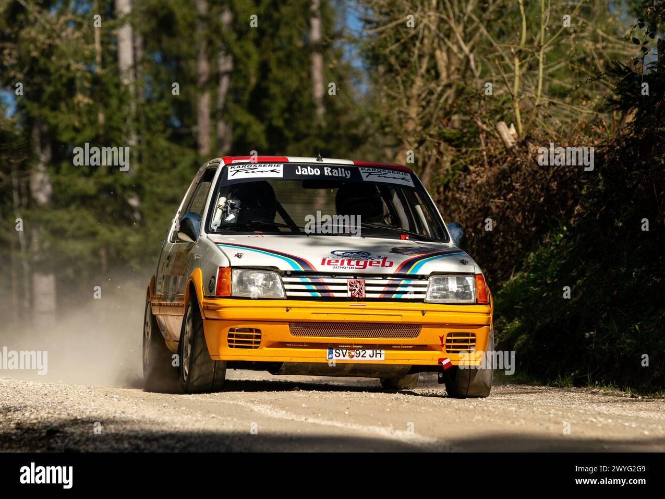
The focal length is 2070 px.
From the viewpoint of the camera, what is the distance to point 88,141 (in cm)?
6981

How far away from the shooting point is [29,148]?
57939mm

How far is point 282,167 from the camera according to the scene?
1817cm

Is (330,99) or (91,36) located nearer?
(91,36)

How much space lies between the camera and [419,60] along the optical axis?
41906 millimetres

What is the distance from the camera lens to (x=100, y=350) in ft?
103

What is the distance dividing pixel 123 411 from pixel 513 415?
2.56m

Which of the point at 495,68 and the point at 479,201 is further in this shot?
the point at 495,68

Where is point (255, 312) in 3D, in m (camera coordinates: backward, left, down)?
(-14.91, 0.56, 0.46)

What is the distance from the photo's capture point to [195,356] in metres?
15.4

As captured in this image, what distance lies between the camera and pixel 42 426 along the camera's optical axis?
12508 millimetres

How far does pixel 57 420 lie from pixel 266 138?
220 feet

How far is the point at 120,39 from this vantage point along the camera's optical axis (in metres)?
73.5

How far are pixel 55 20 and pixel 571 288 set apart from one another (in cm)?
4002

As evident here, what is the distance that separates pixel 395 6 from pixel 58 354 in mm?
10806

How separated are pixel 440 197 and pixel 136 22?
40917 millimetres

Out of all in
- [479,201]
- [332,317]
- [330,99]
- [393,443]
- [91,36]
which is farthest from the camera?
[330,99]

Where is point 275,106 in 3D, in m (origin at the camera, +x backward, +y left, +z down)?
(-78.69, 2.18, -5.44)

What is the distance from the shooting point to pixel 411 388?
20937 mm

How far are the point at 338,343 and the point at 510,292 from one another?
11.6 meters

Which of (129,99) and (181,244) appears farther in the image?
(129,99)

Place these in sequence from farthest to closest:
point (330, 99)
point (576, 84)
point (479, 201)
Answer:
point (330, 99)
point (576, 84)
point (479, 201)

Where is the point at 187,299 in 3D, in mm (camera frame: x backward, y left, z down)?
(-16578, 1160, 398)
